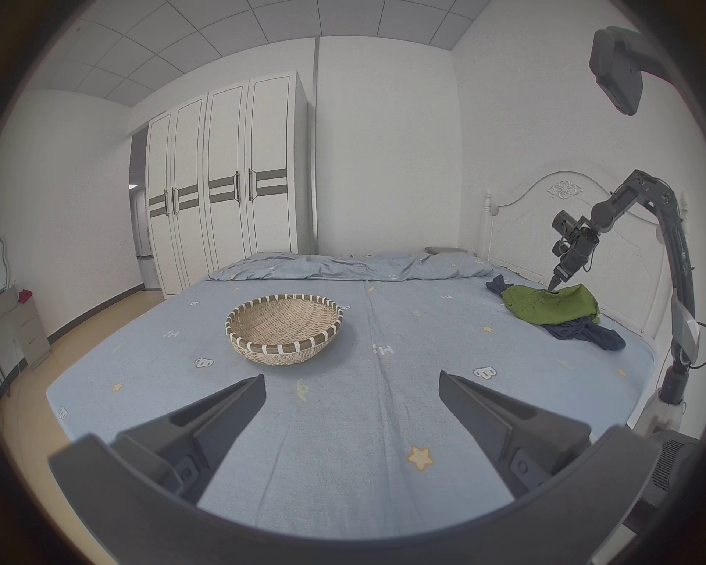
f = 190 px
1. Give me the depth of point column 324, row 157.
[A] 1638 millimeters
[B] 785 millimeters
[A]
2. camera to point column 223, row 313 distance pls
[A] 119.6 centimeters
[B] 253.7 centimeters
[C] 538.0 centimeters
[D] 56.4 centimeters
[D]
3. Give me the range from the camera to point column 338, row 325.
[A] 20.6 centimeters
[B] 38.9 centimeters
[B]
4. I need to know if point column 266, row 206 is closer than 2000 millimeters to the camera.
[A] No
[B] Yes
[B]
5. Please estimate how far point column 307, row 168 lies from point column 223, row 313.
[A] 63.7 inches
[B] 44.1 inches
[A]
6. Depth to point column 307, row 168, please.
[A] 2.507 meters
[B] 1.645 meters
[B]
